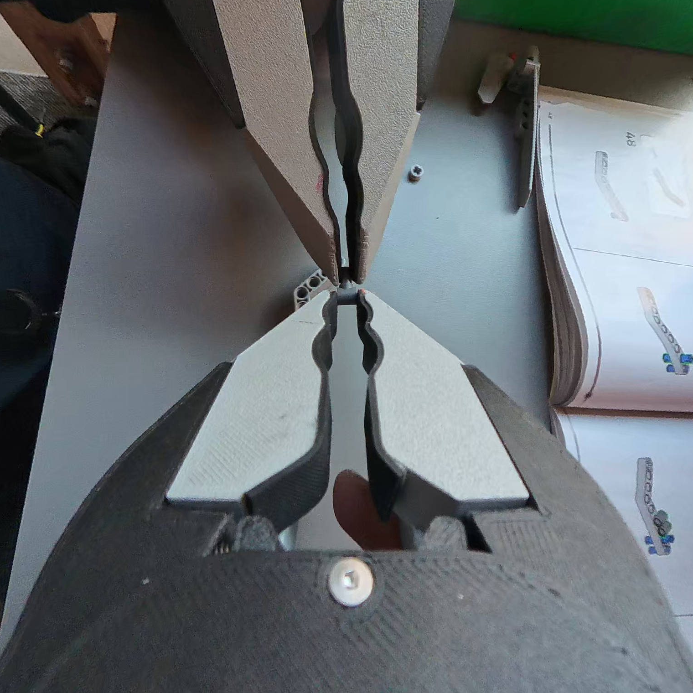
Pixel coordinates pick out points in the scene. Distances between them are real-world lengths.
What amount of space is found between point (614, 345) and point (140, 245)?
0.23 meters

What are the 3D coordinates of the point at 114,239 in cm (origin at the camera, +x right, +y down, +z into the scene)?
(-11.1, -5.2, 17.5)

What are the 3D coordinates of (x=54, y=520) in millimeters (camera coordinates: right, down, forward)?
(-120, 71, 155)

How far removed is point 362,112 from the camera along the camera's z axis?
4.65 inches

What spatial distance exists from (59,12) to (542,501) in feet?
1.09

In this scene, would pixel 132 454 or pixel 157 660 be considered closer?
pixel 157 660

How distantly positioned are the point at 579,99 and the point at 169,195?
25.2cm

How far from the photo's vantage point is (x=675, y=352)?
173 millimetres

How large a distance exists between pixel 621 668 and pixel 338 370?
14.2 cm

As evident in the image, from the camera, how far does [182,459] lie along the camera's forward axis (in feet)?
0.24

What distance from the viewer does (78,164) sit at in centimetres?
36.2

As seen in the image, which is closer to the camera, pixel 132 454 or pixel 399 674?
pixel 399 674

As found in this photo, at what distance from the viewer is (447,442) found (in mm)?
76

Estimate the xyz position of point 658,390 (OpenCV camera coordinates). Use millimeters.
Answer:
(148, 21, 175)

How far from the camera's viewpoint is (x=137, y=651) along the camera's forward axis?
0.04m

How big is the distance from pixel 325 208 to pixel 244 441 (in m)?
0.09

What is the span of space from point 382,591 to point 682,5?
340 mm

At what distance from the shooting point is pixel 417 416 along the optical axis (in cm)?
8.1

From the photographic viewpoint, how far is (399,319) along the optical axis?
11.5cm

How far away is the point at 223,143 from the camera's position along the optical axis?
189 millimetres
